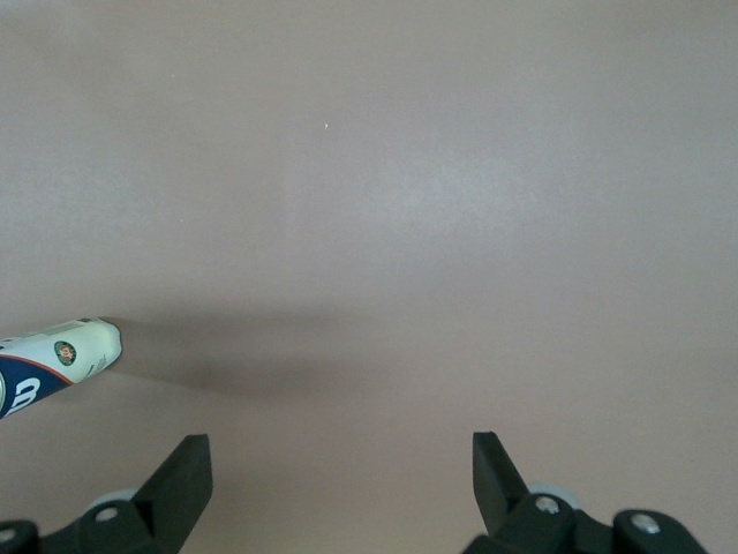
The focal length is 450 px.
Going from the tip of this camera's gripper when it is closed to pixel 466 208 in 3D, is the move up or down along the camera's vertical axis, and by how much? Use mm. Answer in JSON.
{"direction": "up", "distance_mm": 152}

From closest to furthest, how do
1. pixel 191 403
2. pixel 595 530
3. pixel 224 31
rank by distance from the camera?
1. pixel 595 530
2. pixel 224 31
3. pixel 191 403

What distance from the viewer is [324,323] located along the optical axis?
595 mm

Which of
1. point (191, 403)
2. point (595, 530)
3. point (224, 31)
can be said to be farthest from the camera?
point (191, 403)

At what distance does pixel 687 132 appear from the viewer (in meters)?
0.575

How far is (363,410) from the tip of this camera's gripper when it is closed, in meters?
0.456

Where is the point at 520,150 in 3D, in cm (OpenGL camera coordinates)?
(19.3, 16.6, -57.7)

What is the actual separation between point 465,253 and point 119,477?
56.4 cm

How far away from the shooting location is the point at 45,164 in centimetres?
57.6

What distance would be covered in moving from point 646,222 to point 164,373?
0.674 m

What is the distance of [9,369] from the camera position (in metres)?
0.386

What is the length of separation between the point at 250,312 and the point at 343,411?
0.182 m

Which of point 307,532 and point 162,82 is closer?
point 162,82

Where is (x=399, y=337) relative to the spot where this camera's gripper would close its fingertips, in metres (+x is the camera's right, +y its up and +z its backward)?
(0.048, -0.018, -0.433)

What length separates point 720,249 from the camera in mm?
588

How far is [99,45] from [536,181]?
1.930 feet

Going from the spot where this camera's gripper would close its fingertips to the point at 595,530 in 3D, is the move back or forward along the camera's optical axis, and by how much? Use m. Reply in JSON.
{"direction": "back", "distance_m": 0.061}

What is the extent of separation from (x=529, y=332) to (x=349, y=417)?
26.7cm

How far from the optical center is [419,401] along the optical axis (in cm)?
60.4

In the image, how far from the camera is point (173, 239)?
0.585 m

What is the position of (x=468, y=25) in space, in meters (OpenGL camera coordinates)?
(0.124, 0.322, -0.563)

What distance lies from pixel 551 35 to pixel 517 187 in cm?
19.7

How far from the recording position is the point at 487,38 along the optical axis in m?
0.565

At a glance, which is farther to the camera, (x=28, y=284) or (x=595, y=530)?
(x=28, y=284)

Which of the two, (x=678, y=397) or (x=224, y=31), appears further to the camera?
(x=678, y=397)

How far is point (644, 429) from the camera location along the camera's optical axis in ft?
1.994

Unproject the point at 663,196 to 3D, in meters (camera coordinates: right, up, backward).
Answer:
(0.385, 0.108, -0.582)
